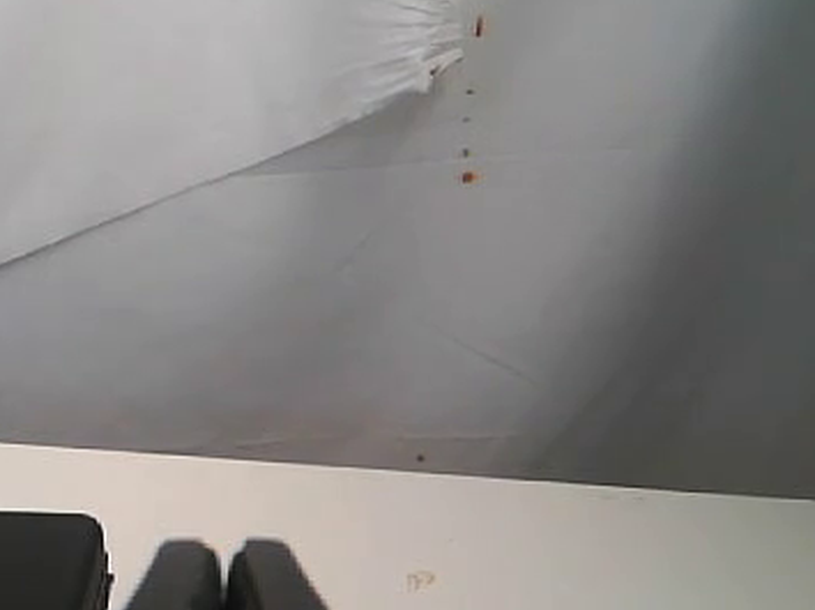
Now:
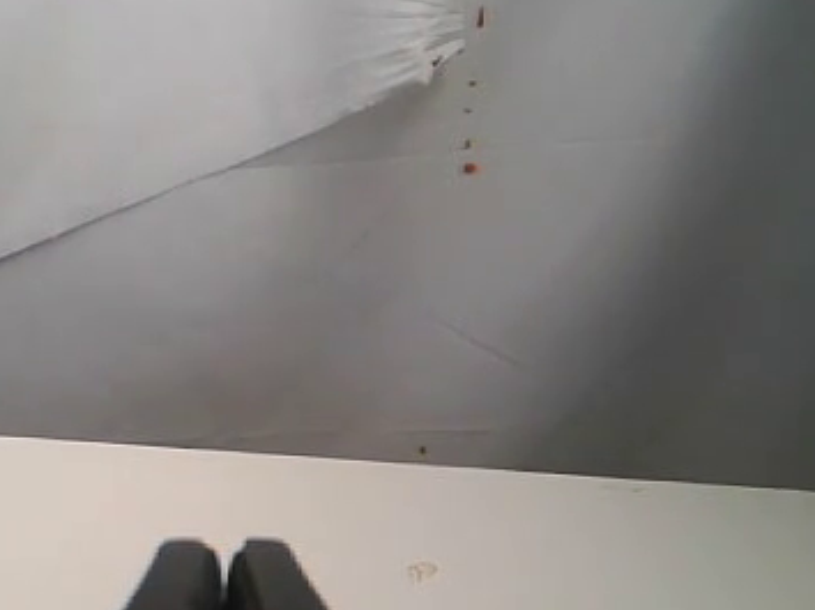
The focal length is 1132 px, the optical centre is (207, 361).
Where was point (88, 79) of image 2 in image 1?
[88, 87]
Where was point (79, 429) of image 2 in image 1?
[78, 436]
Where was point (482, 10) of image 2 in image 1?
[480, 19]
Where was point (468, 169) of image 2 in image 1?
[466, 177]
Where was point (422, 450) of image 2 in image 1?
[421, 457]
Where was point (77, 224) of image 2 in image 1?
[77, 231]
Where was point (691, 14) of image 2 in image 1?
[690, 24]
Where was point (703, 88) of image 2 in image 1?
[702, 97]
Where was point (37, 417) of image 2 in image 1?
[37, 424]
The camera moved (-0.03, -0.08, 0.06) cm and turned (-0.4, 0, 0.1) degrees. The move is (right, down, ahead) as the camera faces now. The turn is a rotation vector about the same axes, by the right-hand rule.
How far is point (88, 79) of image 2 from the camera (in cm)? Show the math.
Same point in image 1: (88, 87)
Lens distortion: small
With the camera's turn undone = (88, 87) rotated by (0.4, 0, -0.1) degrees = (87, 79)
Disparity in x = 87 - 88 = -1 px, too small to triangulate
Estimated depth ≈ 86.2 cm
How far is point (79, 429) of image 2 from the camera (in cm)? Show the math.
Same point in image 1: (78, 436)
Lens distortion: small
With the camera's turn undone = (78, 436) rotated by (0.4, 0, -0.1) degrees = (78, 428)
Disparity in x = 78 - 79 = -1 px, too small to triangulate
Estimated depth ≈ 97.7 cm
